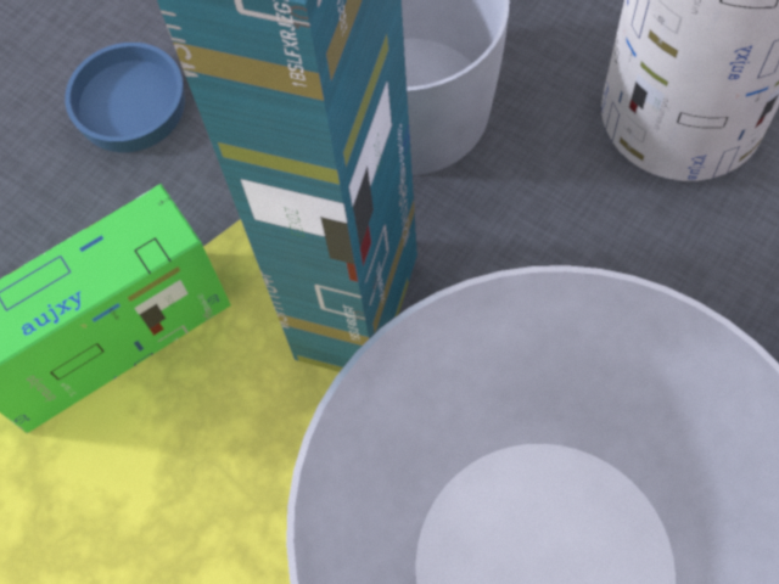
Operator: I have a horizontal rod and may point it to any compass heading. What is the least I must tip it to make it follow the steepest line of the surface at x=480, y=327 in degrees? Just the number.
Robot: 73
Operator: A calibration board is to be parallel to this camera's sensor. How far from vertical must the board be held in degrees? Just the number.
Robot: 66
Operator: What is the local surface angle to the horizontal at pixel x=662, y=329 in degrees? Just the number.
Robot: 79
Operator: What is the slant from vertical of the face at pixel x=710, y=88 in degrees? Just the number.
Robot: 0
